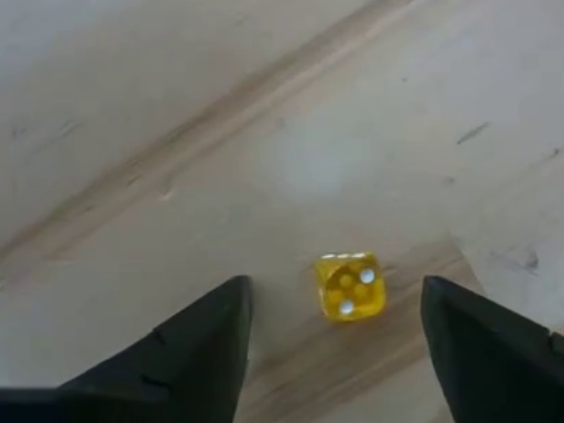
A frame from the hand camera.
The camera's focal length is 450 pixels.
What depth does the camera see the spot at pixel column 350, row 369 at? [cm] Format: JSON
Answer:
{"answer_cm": 11.4}
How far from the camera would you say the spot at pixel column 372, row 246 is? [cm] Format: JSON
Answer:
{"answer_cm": 11.2}
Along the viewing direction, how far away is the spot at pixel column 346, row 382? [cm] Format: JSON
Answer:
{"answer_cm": 11.4}
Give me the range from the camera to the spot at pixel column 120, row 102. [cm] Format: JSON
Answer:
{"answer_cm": 10.1}
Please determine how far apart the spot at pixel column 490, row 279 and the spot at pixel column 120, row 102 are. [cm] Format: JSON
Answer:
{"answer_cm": 10.2}
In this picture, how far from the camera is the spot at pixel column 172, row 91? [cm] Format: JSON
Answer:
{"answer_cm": 10.2}
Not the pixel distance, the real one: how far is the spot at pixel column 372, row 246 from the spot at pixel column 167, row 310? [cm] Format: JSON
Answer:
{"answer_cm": 5.2}
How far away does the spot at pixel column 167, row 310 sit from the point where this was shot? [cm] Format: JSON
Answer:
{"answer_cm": 10.6}
